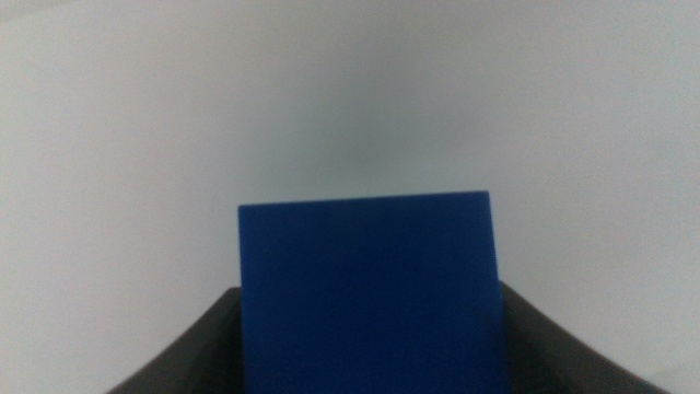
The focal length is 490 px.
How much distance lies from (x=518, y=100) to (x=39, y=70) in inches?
8.03

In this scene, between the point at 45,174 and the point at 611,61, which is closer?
the point at 45,174

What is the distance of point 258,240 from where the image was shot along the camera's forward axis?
0.096m

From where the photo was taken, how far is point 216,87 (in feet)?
0.690

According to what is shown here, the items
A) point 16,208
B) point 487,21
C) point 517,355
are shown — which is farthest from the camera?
point 487,21

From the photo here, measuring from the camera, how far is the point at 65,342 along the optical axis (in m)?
0.199

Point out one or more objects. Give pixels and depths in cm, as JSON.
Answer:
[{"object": "blue cube", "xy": [371, 289], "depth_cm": 9.7}]

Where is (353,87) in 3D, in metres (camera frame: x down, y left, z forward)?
(-0.049, 0.001, 0.216)

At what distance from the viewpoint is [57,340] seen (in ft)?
0.650

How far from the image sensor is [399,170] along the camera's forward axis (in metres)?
0.216

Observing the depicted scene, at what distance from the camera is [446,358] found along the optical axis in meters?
0.097

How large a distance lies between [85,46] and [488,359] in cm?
19.9

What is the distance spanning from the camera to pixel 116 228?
0.666ft

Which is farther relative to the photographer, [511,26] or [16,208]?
[511,26]

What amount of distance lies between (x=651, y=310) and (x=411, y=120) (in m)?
0.137

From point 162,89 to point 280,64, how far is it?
0.050 metres

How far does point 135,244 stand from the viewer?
0.203 m

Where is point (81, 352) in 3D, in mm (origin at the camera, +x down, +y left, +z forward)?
(61, 110, 199)
